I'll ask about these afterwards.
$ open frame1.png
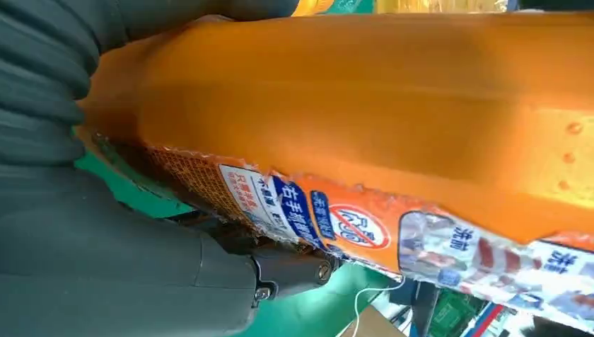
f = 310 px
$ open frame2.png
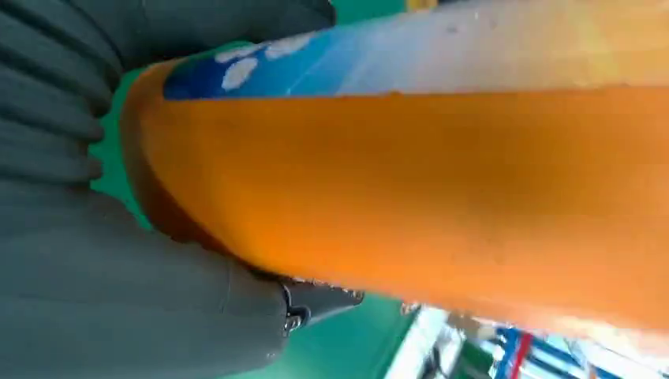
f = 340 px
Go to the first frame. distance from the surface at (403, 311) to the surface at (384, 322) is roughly 0.242 metres
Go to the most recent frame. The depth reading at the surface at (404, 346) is 0.683 metres.
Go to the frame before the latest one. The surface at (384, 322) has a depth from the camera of 0.726 metres.
